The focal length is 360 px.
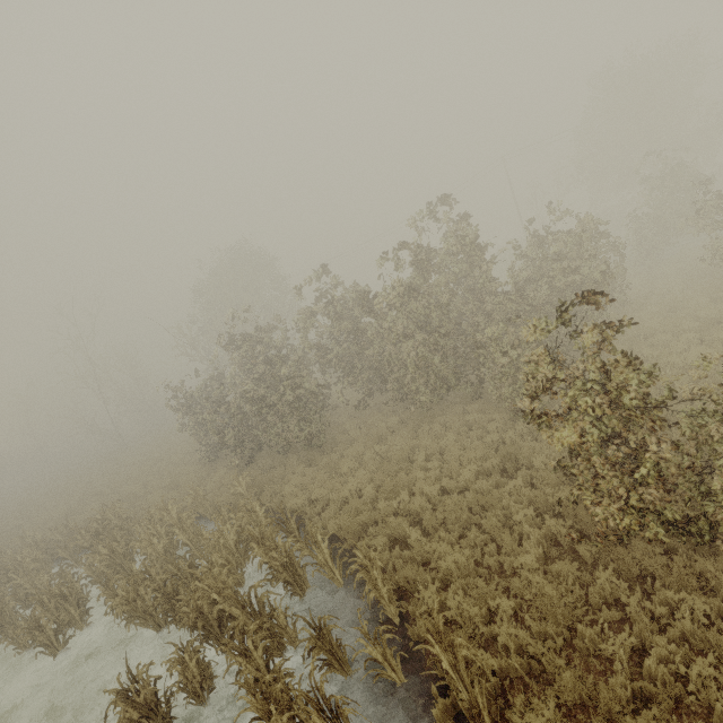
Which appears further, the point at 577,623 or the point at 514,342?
the point at 514,342

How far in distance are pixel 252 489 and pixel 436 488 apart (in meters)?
7.48

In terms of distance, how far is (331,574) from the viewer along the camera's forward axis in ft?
26.8

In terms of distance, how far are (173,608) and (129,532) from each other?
8.59 meters

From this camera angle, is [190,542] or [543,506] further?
[190,542]

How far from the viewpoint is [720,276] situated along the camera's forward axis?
15750mm

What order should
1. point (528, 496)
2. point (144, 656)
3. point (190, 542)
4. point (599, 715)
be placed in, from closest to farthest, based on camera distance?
point (599, 715) → point (528, 496) → point (144, 656) → point (190, 542)

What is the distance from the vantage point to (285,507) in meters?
12.7

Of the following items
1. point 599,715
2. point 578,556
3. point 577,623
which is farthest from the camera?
point 578,556

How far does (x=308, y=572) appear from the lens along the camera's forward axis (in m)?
9.37

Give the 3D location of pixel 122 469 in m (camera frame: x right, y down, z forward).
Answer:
(-18.17, 8.20, 27.48)

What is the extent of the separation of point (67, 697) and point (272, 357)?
11.8m

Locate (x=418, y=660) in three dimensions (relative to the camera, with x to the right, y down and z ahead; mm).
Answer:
(969, 5076, 6141)

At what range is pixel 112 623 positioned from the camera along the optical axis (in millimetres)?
11164

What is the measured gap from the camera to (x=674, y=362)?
10.7 metres

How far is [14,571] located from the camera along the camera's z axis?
1356cm

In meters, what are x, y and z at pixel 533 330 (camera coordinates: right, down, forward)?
(2.62, -0.47, 5.50)

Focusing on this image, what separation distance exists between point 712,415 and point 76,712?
14453mm

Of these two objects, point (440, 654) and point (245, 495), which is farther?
point (245, 495)

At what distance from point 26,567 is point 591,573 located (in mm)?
18962

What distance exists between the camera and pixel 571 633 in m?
5.48
